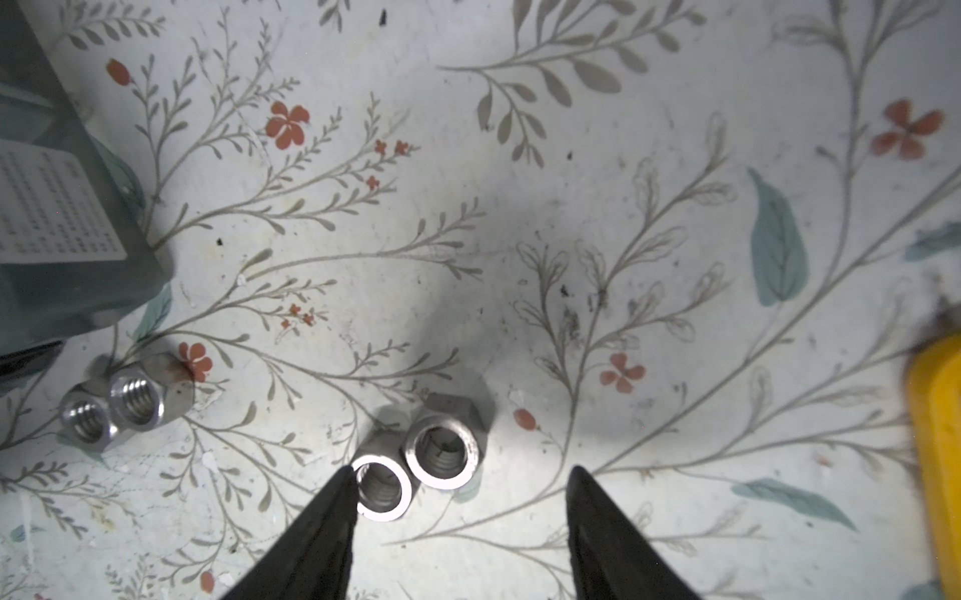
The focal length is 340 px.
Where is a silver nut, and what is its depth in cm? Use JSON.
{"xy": [445, 444], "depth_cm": 11.6}
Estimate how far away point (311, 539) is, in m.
0.063
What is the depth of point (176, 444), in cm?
13.6
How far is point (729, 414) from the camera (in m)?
0.099
